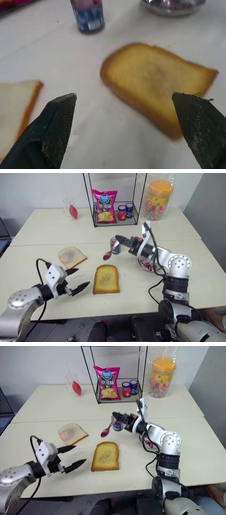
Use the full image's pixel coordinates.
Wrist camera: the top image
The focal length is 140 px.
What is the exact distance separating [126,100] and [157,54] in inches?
3.57

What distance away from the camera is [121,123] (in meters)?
0.168

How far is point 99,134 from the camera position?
6.36 inches

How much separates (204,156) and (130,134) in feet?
0.322

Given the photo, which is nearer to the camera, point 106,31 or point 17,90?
point 17,90

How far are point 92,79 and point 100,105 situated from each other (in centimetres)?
4.8

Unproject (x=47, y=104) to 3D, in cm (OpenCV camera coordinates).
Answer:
(-3.6, 1.1, 7.6)

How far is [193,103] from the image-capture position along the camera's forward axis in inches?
3.00

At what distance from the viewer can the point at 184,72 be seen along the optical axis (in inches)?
7.28

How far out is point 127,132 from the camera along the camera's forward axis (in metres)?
0.161

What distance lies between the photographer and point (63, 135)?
7.6 cm

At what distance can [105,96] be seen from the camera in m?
0.194

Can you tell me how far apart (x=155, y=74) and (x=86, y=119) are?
106 mm

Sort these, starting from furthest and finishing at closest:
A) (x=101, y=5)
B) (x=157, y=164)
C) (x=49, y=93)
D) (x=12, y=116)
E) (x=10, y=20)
1. (x=10, y=20)
2. (x=101, y=5)
3. (x=49, y=93)
4. (x=12, y=116)
5. (x=157, y=164)

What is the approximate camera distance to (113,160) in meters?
0.144

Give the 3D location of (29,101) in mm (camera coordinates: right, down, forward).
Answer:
(-111, 21, 185)

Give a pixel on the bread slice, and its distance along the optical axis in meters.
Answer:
(159, 84), 0.174 meters

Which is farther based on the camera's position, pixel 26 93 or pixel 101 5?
pixel 101 5
